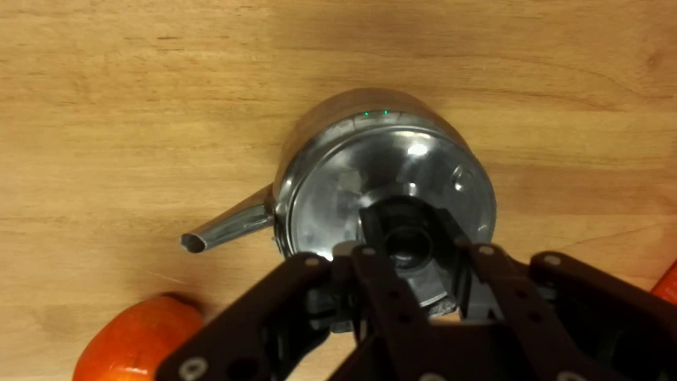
Under 20 cm from the camera, the silvery round lid at (339,190)? Answer in JSON.
Answer: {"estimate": true}
How much depth separates the red apple at (139,338) from the point at (192,313)? Give it in cm. No need to be exact. Answer in JSON.
Answer: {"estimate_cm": 4}
Camera-to-point at (448,338) range? Give it in cm. No need to be exact. Answer in JSON.
Answer: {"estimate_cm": 9}
Calculate the distance from the point at (448,338) to the red apple at (139,338). Give it in cm. No need to be exact. Answer in JSON.
Answer: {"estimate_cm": 22}
